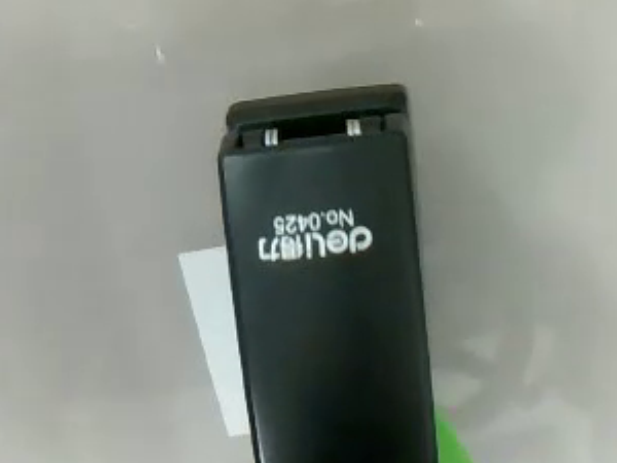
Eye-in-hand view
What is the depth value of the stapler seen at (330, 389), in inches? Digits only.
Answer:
4.1
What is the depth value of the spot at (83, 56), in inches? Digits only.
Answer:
5.7
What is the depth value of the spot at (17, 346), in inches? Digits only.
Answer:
6.6
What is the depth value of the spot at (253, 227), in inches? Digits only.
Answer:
3.9
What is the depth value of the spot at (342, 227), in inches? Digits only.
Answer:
4.0
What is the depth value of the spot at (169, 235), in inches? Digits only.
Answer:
6.2
